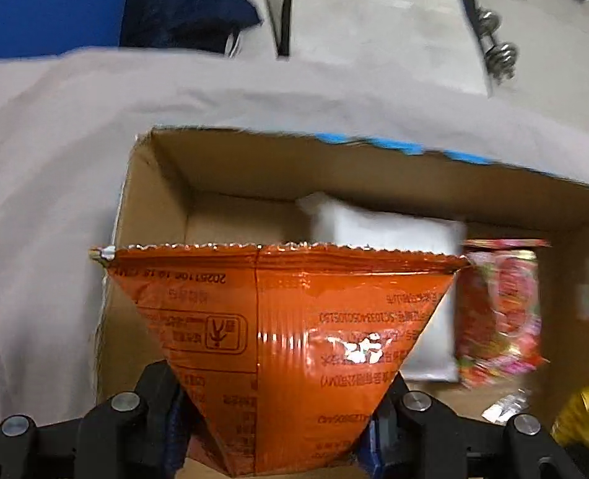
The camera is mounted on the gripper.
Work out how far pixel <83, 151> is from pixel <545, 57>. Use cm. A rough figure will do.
171
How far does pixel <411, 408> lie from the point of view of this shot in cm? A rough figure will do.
8
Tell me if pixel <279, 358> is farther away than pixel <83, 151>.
No.
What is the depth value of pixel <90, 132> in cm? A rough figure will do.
27
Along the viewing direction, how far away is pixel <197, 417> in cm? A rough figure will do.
8
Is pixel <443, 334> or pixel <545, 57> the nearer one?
pixel <443, 334>
